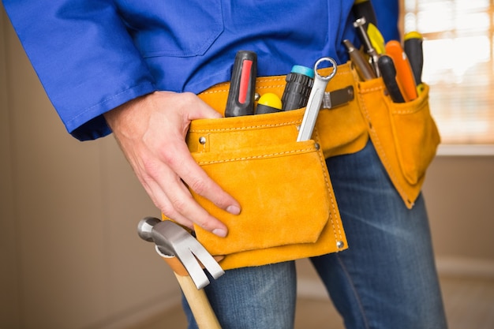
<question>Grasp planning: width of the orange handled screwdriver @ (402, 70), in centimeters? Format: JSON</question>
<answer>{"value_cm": 2.5}</answer>
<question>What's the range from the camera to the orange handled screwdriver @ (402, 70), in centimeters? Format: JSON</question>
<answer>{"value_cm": 130.6}</answer>
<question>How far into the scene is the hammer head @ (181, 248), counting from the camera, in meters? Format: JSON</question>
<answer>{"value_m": 1.002}</answer>
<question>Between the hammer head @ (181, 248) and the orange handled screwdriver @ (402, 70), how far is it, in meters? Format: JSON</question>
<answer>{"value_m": 0.509}</answer>
